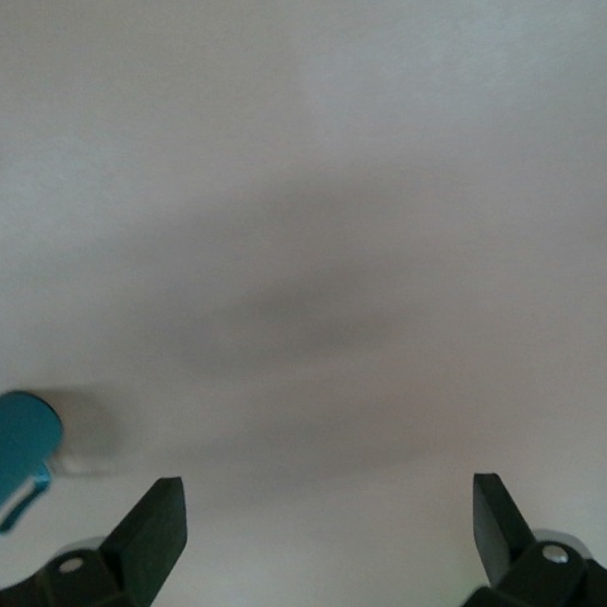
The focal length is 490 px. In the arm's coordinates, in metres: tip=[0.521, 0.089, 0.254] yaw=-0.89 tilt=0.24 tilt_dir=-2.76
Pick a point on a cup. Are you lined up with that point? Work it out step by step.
Cup: pixel (6, 441)
Where the gripper would land: (368, 272)
Offset right in the picture ≈ -0.311 m
Offset up in the picture ≈ -0.141 m
Picture right, in the arm's axes = (cos(yaw), sin(yaw)) = (cos(-0.89), sin(-0.89)) = (0.629, -0.777)
Picture up, in the arm's axes = (-sin(yaw), cos(yaw)) = (0.777, 0.629)
Move = offset right × picture right + offset up × picture up = -0.311 × (0.629, -0.777) + (-0.141) × (0.777, 0.629) = (-0.305, 0.153) m
Goal = tip + move = (0.521, 0.089) + (-0.305, 0.153) = (0.216, 0.242) m
Length of the move = √((-0.305)² + 0.153²) = 0.341 m
Lined up (within 0.02 m)? 0.341 ≥ 0.02, so no
